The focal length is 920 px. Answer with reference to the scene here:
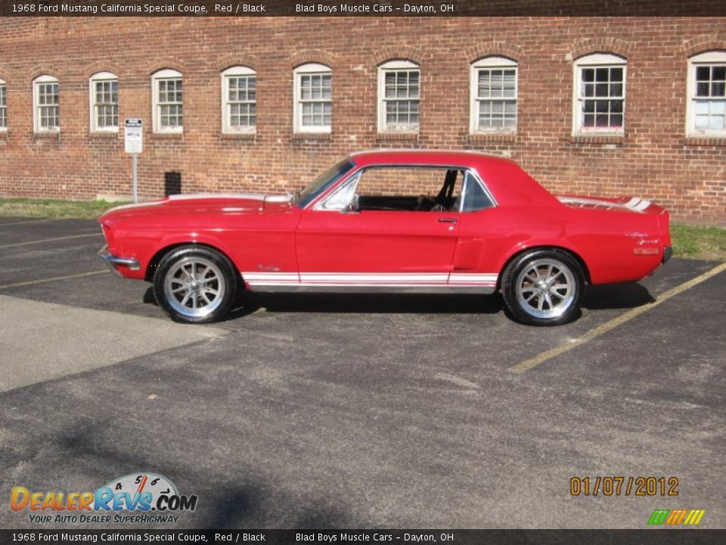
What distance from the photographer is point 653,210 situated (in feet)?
28.5

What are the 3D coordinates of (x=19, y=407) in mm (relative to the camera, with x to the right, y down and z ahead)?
(-2148, 844, 5758)

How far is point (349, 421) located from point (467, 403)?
0.84 meters

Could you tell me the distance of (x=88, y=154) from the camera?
910 inches

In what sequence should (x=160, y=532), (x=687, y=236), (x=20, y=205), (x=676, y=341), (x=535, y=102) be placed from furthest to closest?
(x=20, y=205)
(x=535, y=102)
(x=687, y=236)
(x=676, y=341)
(x=160, y=532)

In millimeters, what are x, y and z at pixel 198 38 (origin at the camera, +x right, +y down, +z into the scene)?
(-3738, -5302, 20938)

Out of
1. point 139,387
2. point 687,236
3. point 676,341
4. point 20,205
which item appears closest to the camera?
point 139,387

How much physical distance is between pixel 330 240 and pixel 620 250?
2.60 metres

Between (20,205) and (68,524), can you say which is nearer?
(68,524)

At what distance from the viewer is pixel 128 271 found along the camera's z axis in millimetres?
8328

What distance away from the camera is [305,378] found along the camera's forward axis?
6.45 metres

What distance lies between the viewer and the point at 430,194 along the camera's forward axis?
9.01 m

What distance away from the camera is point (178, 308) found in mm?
8258

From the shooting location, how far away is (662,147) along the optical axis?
16844 millimetres

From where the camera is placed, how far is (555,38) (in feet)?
57.0

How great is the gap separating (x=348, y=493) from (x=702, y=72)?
47.1 feet

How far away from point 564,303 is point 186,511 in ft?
16.2

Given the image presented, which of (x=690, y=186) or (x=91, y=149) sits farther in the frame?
(x=91, y=149)

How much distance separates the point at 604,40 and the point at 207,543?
1506 centimetres

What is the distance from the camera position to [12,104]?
79.8ft

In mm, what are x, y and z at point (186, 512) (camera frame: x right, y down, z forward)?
(-806, 1095, 4203)

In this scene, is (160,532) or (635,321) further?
(635,321)

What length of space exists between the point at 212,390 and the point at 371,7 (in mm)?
14390
